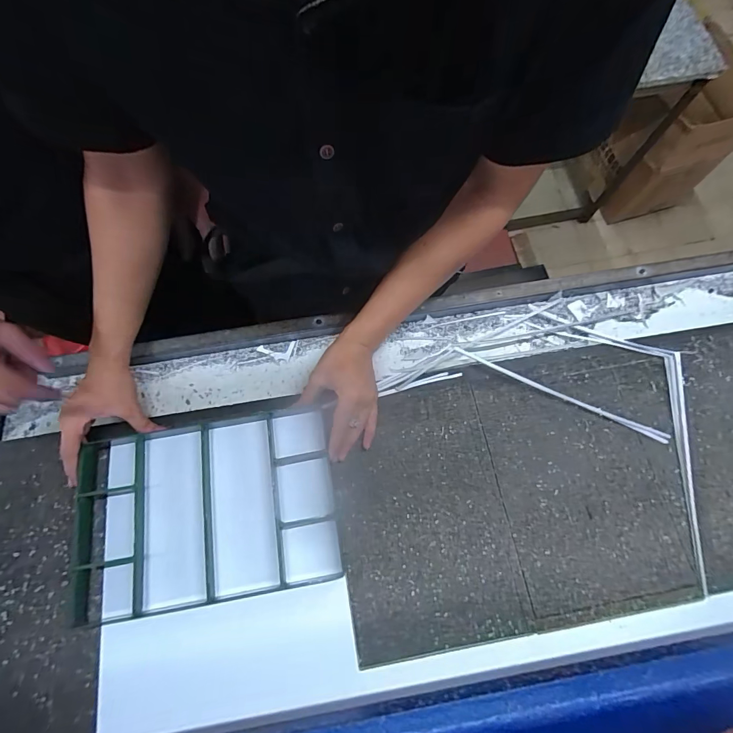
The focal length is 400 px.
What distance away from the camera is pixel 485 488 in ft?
1.674

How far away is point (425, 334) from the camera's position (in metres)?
0.615

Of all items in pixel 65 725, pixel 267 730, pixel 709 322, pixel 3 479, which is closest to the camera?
pixel 267 730

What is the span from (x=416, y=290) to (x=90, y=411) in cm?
42.7

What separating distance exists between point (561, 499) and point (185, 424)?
0.502 m

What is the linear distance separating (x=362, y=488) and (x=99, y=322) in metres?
0.385

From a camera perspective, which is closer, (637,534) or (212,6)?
(212,6)

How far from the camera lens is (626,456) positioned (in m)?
0.523

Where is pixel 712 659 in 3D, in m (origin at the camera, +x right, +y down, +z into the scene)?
(0.295, 0.250, 0.339)

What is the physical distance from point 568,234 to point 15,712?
2.345 m

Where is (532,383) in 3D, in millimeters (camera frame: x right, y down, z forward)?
(231, 24, 553)

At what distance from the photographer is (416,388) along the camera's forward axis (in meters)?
0.558

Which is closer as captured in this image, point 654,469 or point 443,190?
point 443,190

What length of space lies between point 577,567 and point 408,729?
0.274 m

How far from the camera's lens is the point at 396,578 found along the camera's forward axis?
0.474 meters

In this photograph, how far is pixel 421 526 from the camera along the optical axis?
1.619 feet

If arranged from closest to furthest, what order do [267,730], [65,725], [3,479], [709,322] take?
[267,730] → [65,725] → [3,479] → [709,322]

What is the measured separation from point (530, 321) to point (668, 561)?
35.2 centimetres

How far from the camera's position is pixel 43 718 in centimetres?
43.2

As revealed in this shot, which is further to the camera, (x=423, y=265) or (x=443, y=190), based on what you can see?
(x=423, y=265)

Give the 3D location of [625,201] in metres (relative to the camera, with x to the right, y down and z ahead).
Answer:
(1.191, -0.756, 1.826)

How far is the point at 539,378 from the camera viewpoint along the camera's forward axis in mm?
564

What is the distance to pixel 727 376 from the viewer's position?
1.856ft
